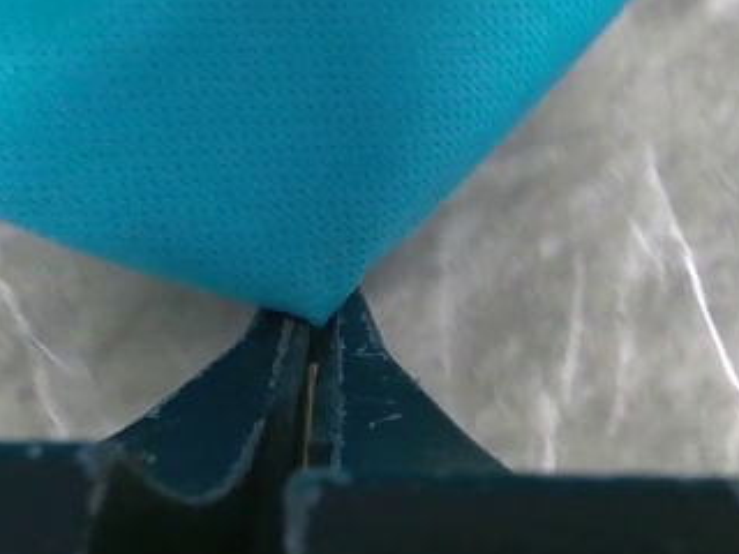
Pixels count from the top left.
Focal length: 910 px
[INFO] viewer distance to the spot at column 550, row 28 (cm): 13.6
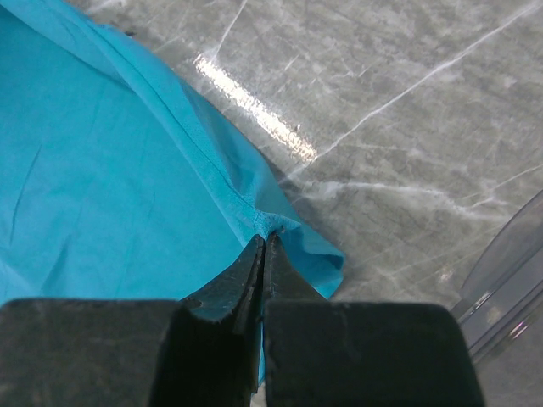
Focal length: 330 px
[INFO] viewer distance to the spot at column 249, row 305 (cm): 7.5
